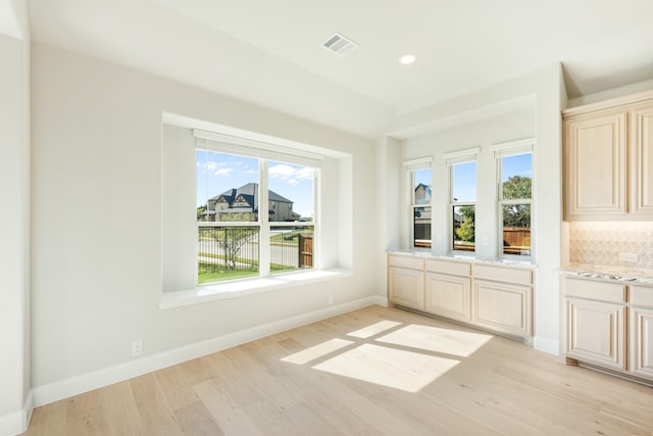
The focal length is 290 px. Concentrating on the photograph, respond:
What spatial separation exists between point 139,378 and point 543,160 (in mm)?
4530

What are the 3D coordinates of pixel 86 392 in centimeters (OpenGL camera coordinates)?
(-197, -143, -236)

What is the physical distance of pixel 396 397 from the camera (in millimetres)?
2316

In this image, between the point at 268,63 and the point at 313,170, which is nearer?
the point at 268,63

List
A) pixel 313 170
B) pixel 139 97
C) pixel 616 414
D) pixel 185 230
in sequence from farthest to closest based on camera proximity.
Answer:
pixel 313 170 → pixel 185 230 → pixel 139 97 → pixel 616 414

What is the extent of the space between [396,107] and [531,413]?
3791 millimetres

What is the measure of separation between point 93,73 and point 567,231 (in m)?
4.93

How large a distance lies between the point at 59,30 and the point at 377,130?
3.78 meters

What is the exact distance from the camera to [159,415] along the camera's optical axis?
2119mm

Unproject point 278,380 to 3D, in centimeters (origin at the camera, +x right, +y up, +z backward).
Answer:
(-43, -145, -258)

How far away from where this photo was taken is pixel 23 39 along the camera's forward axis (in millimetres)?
1944

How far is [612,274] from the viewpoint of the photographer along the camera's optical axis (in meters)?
2.62

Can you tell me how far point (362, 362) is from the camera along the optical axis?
2875mm

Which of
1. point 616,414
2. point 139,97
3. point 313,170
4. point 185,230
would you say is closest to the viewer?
point 616,414

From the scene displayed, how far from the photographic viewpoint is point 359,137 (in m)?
4.70

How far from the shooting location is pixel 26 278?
2072 millimetres

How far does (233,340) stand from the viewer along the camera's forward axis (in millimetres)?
3242

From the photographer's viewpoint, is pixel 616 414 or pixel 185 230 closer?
pixel 616 414

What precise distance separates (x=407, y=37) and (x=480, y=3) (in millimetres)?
607

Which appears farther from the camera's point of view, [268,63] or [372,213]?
[372,213]

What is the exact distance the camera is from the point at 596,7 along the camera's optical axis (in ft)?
7.45

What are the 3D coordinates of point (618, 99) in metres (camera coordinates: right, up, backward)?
(2.79, 1.13, -2.75)

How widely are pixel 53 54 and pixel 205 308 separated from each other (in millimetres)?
2545
